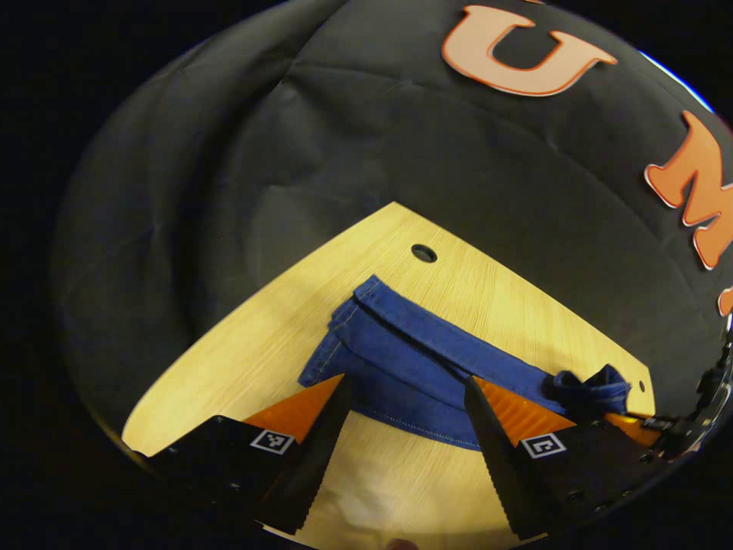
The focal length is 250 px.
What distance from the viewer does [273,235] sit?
546 millimetres

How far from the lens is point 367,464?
170 mm

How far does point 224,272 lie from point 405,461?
0.64m

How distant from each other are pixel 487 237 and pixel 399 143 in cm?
28.7

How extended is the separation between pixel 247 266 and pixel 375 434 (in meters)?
0.56

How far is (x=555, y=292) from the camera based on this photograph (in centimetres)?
45.0

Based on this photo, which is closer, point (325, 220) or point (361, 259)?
point (361, 259)

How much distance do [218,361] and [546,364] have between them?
1.663 ft

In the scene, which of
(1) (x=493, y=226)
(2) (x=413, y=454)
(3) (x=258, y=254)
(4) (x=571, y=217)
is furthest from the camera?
(3) (x=258, y=254)

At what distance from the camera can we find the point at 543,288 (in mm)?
466

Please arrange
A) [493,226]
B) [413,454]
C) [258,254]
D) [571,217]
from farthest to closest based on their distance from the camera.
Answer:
[258,254] → [493,226] → [571,217] → [413,454]

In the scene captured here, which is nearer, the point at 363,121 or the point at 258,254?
the point at 363,121

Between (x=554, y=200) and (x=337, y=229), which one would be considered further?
(x=337, y=229)

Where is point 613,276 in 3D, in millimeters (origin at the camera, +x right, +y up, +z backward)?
(523, 2, -322)

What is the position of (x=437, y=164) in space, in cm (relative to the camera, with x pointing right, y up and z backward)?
(12.4, 23.6, -39.9)

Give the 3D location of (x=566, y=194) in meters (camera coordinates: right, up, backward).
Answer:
(0.342, 0.169, -0.299)

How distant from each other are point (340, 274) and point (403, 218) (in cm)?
24.2

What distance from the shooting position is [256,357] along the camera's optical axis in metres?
0.23

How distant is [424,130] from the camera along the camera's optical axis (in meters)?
0.36

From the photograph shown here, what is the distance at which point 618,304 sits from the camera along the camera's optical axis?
1.128ft

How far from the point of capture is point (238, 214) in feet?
1.64

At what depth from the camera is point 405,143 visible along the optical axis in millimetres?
397

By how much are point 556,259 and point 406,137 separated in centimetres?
41.2
